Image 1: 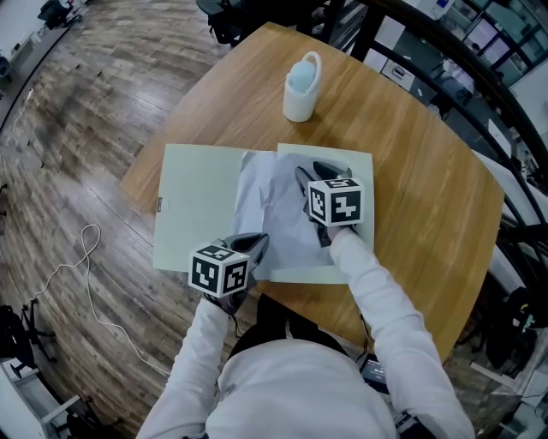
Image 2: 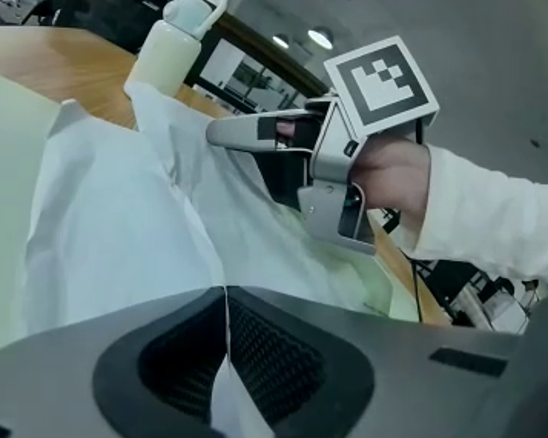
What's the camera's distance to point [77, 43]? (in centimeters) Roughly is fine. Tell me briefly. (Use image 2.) 28 cm, roughly.
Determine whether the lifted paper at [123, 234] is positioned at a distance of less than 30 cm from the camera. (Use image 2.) yes
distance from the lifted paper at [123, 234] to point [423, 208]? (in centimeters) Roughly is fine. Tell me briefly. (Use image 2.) Around 22 cm, point to point.
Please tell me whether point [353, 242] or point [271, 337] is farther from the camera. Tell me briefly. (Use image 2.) Farther: point [353, 242]
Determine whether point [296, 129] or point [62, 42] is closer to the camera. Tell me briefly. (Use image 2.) Point [296, 129], it seems.
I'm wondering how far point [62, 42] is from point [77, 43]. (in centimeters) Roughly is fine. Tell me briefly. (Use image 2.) Straight line: 5 cm.
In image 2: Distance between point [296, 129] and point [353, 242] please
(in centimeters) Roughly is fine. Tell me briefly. Somewhere around 10 cm.
